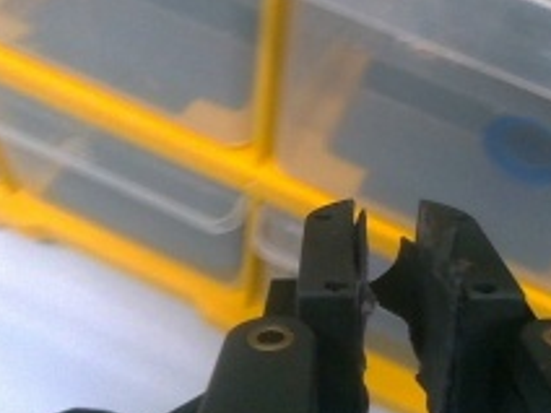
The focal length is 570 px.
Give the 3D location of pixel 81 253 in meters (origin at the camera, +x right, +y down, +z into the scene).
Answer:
(-0.092, 0.023, 0.280)

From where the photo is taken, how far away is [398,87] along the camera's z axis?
12.5 centimetres

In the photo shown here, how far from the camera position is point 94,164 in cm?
19.5

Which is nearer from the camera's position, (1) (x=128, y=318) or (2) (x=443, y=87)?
(2) (x=443, y=87)

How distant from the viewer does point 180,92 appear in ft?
0.539

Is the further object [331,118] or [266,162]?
[266,162]

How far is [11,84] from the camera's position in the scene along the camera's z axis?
19.2 centimetres

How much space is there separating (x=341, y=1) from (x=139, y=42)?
7.3 cm

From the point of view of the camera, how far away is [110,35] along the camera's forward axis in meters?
0.161

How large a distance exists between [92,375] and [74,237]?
0.061 m

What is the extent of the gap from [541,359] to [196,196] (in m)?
0.135

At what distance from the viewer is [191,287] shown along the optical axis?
0.250m

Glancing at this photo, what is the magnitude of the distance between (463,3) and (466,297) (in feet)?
0.169

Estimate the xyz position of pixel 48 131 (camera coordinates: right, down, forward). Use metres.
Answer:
(-0.075, -0.025, 0.196)

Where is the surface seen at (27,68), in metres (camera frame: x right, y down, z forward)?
(-0.077, -0.043, 0.186)

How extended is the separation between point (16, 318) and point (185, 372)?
0.262 ft

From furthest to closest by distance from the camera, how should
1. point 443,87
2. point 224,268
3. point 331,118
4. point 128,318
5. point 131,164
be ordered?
point 128,318, point 224,268, point 131,164, point 331,118, point 443,87

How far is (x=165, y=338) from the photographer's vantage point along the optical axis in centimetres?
26.1

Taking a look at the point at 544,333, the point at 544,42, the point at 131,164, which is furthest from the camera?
the point at 131,164

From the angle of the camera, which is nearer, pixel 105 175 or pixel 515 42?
pixel 515 42

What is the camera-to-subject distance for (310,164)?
0.526ft

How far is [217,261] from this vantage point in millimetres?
234

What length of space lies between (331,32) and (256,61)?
0.081 feet
